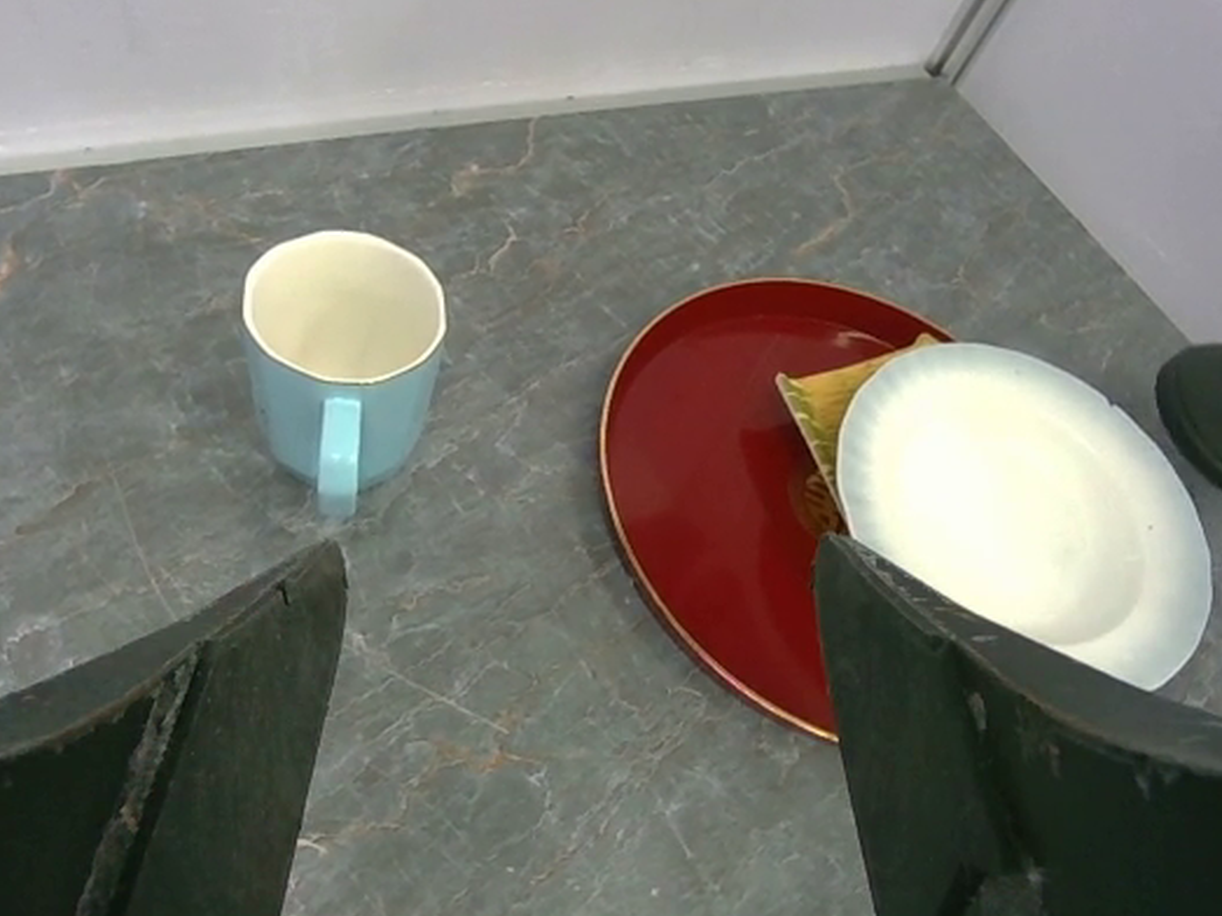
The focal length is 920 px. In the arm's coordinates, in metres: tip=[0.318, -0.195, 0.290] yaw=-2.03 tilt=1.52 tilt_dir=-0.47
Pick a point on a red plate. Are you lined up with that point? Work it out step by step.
Red plate: pixel (720, 503)
Going straight down, the gripper lands at: (431, 897)
Offset right in the image ≈ 0.137 m
Offset up in the image ≈ 0.203 m
Image right, in the arm's axes = (cos(yaw), sin(yaw)) = (cos(-2.03), sin(-2.03)) = (-0.443, -0.896)
Image up, in the arm's axes = (-sin(yaw), cos(yaw)) = (0.896, -0.443)
Move = offset right · image right + offset up · image up = 0.137 · (-0.443, -0.896) + 0.203 · (0.896, -0.443) = (0.121, -0.213) m
New position = tip + move = (0.318, -0.195) + (0.121, -0.213) = (0.439, -0.408) m
Distance to move = √(0.121² + (-0.213)²) = 0.245 m
Lined up (within 0.02 m)? 0.245 ≥ 0.02, so no
